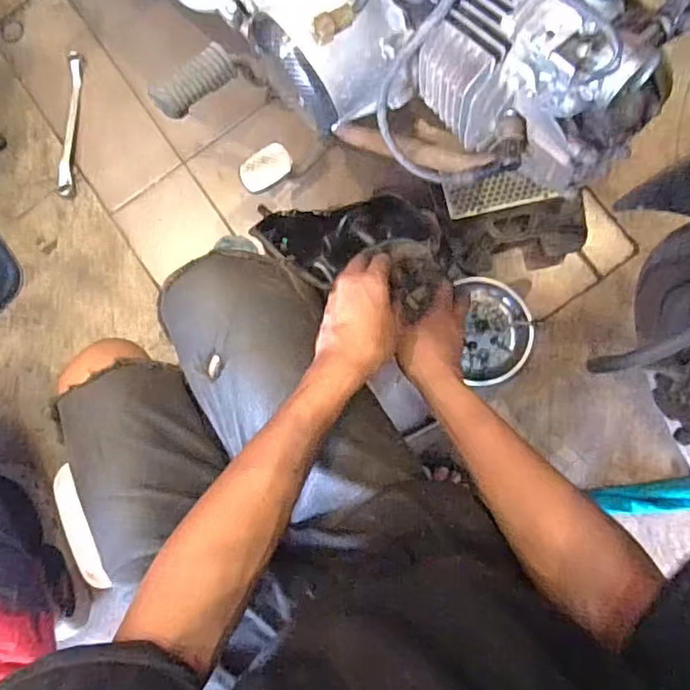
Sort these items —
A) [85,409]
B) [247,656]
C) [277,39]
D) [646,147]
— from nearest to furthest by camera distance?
1. [247,656]
2. [277,39]
3. [85,409]
4. [646,147]

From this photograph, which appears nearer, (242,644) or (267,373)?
(242,644)

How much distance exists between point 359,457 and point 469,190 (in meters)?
0.472

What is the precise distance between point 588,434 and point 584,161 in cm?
48.0

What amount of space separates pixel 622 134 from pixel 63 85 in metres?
0.870

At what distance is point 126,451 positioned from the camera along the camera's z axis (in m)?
0.554

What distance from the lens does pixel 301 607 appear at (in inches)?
17.64

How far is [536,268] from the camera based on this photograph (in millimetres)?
843

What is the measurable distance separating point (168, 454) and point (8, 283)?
0.534 meters

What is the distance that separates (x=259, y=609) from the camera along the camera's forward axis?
18.12 inches

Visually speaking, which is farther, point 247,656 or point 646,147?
point 646,147

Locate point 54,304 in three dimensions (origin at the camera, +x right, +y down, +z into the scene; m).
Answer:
(-0.472, -0.067, 0.880)

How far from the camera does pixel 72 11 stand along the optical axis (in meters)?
0.909

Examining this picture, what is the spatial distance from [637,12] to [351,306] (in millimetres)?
288

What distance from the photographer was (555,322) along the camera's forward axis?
0.835 meters

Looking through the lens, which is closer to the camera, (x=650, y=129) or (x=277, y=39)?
(x=277, y=39)

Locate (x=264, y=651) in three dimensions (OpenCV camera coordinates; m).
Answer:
(-0.062, 0.234, 0.436)

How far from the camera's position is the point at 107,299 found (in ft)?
2.861

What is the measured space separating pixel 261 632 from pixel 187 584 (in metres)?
0.117

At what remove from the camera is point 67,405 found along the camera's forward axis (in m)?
0.600

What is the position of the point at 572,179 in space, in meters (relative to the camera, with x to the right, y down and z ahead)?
(0.200, -0.146, 0.492)

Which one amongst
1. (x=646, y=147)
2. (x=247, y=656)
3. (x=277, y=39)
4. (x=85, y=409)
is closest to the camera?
(x=247, y=656)

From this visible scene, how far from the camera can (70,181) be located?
0.882m
